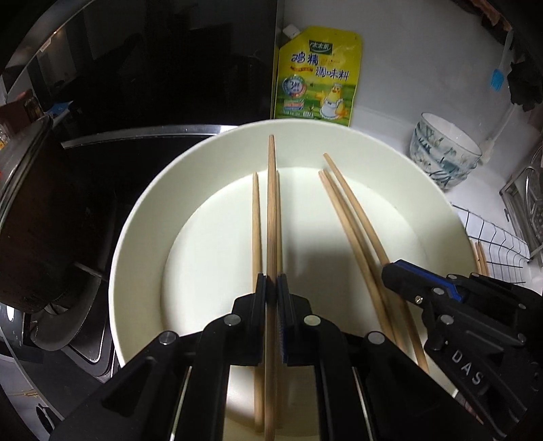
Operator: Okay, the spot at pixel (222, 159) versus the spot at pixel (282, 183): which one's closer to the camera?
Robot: spot at pixel (222, 159)
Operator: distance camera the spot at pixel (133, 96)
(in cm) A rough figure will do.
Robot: 23
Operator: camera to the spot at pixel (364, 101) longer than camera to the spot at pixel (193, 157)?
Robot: Yes.
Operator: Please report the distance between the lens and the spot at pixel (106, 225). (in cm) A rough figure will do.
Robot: 15
